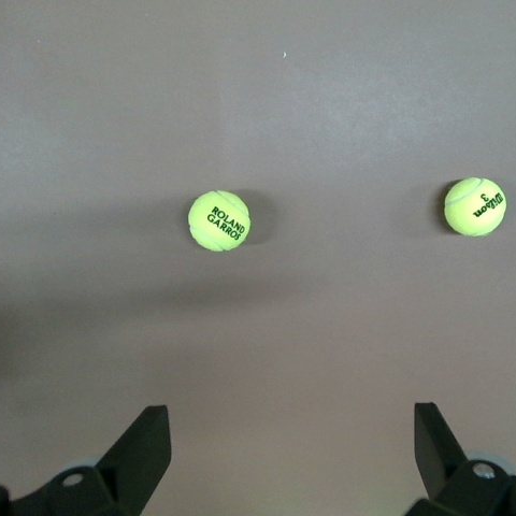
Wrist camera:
The camera's distance to the yellow-green tennis ball at (475, 201) comes out to 46cm.
From the hand's current position, the yellow-green tennis ball at (475, 201) is to the right.
In this camera frame, the fingers aim at the yellow-green tennis ball at (475, 201) once they move up.
